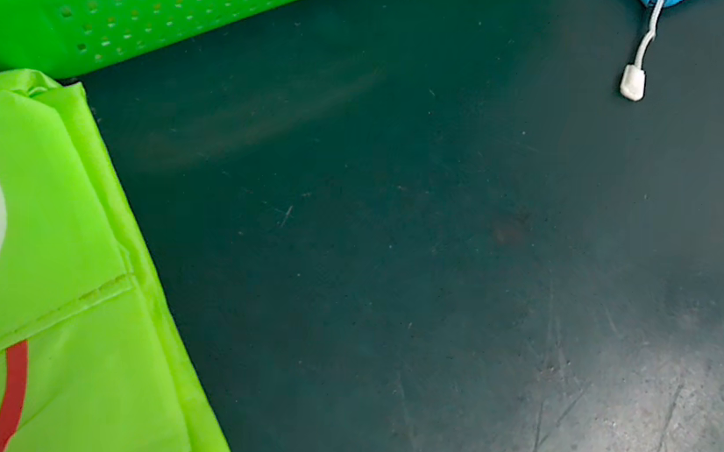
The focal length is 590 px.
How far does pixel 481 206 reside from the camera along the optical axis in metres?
0.26

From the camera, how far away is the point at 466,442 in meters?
0.23

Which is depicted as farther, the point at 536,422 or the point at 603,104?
the point at 603,104

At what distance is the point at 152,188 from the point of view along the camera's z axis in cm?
24.9

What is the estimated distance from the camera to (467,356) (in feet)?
0.79

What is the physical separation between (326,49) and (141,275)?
12.2 cm

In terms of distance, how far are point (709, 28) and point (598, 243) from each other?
0.16 m

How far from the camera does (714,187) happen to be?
0.28 meters

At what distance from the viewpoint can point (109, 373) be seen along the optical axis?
206mm

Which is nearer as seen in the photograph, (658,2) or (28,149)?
(28,149)

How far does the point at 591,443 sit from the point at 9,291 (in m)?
0.21

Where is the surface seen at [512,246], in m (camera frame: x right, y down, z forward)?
(0.069, 0.009, 0.259)

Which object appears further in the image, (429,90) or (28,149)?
(429,90)

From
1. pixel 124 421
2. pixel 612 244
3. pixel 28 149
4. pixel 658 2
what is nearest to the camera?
pixel 124 421

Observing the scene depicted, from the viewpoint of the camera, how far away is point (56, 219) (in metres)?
0.22

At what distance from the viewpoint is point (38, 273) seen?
0.21m

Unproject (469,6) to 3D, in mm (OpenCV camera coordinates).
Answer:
(56, -102, 297)

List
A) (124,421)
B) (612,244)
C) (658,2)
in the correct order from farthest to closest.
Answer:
(658,2)
(612,244)
(124,421)

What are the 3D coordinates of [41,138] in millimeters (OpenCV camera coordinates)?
(-100, -26, 229)

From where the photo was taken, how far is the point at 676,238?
10.68 inches

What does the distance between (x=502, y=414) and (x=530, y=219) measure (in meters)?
0.09

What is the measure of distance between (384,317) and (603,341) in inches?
3.96

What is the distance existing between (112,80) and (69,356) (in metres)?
0.10
